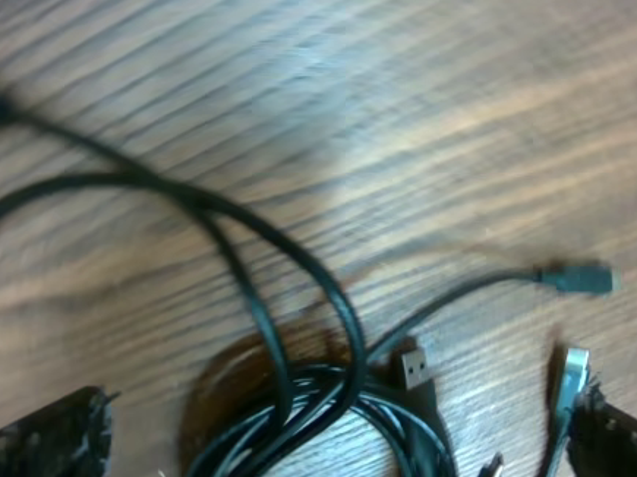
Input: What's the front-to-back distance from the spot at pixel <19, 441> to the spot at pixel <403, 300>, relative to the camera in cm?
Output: 10.3 centimeters
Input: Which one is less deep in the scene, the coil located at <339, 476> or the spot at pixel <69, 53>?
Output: the spot at pixel <69, 53>
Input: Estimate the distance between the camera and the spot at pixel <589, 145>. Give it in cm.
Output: 17.1 centimeters
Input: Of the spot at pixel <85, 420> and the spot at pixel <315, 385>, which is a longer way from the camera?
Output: the spot at pixel <315, 385>
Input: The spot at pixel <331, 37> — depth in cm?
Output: 15.7 centimeters
